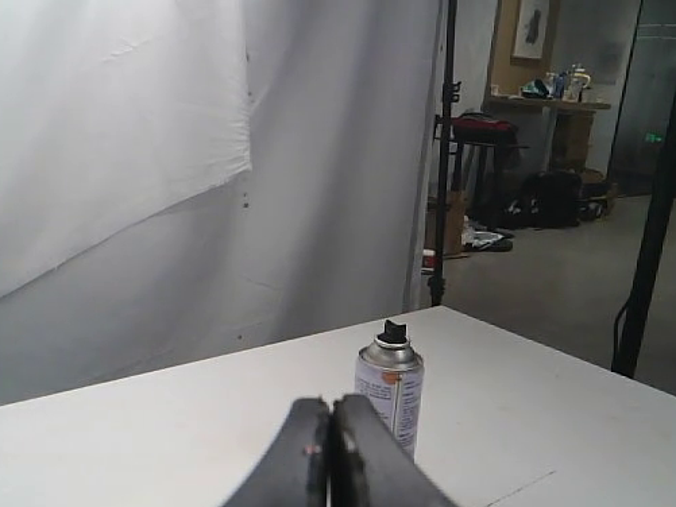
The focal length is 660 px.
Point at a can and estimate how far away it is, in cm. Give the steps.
Pixel: (390, 389)
Opposite edges: (355, 382), (422, 390)
Span in pixels = √((422 − 355)² + (390 − 382)²) = 67 px
True span ≈ 5.9 cm
Depth = focal length × true span ÷ span in pixels = 660 × 5.9 ÷ 67 = 58.1 cm
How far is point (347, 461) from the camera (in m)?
0.09
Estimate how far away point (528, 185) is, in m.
5.69
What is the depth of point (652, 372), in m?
3.07
